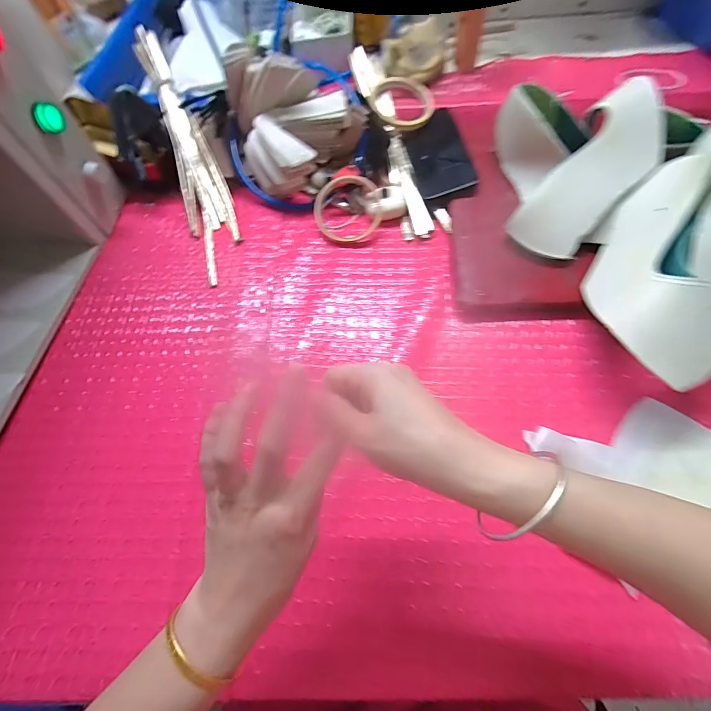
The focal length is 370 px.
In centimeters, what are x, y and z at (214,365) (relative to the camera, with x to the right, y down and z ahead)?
(-15.8, 1.2, 41.4)

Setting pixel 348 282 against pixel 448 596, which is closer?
pixel 448 596

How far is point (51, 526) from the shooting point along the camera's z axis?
1.142ft

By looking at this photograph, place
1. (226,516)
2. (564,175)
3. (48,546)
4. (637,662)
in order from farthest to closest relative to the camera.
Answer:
1. (564,175)
2. (48,546)
3. (637,662)
4. (226,516)

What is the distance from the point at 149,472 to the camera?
1.210 ft

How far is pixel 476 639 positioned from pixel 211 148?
626 millimetres

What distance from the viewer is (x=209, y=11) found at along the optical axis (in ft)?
2.272

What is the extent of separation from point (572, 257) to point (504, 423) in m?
0.206

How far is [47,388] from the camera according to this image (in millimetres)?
415

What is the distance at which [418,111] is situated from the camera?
540mm

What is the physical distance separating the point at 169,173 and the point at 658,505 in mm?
634

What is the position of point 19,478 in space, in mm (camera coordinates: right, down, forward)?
(-336, 123, 369)

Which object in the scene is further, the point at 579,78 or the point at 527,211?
the point at 579,78

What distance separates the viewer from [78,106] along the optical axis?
1.726 ft

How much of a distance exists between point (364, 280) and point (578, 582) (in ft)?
1.189

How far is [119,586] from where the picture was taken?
1.060 ft

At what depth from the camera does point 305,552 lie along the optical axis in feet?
0.714

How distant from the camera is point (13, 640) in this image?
1.020 feet

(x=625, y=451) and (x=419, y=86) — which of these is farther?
(x=419, y=86)

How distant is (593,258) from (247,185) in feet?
1.452

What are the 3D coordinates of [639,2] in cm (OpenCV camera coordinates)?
(46.9, -58.1, 60.8)

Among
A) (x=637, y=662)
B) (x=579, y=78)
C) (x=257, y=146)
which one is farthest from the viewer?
(x=579, y=78)

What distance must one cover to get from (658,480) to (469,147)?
44.9cm
